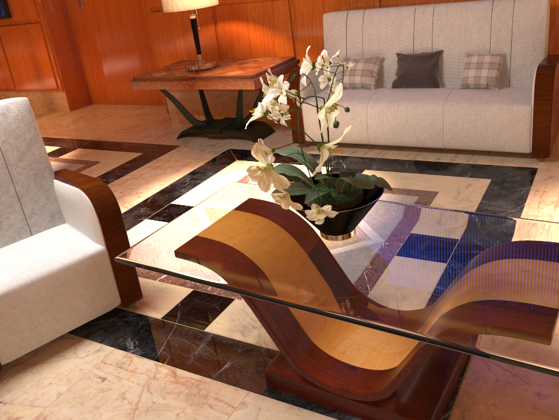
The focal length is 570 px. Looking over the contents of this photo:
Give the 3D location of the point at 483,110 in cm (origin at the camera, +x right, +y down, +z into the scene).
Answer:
(128, -62, 356)

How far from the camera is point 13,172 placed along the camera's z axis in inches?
97.8

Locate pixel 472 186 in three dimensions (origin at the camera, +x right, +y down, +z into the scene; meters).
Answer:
(1.13, -0.14, 3.34)

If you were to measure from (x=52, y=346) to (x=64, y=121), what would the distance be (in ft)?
14.3

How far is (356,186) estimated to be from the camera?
1826mm

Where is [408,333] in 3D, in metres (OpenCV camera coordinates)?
(0.32, 0.31, 1.43)

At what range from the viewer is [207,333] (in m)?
2.36

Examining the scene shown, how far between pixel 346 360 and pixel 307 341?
145mm

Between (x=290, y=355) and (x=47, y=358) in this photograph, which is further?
(x=47, y=358)

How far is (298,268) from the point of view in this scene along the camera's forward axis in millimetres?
1784

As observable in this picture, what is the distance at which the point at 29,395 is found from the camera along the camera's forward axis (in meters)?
2.15

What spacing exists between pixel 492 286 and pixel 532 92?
225 centimetres

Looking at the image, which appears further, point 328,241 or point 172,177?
point 172,177

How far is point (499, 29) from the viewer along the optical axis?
12.2ft

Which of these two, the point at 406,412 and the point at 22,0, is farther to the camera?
the point at 22,0

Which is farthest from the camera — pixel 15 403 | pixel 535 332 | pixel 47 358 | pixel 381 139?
pixel 381 139

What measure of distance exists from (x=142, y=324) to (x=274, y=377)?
758 mm

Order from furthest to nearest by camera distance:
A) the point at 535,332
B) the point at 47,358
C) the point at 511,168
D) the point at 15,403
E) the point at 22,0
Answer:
the point at 22,0 > the point at 511,168 > the point at 47,358 > the point at 15,403 > the point at 535,332

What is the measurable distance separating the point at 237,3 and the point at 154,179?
188 centimetres

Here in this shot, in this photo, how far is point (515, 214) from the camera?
2.96 metres

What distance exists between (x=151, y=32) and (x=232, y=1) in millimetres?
1052

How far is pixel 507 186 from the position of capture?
3285 millimetres

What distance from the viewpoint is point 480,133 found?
11.9 feet
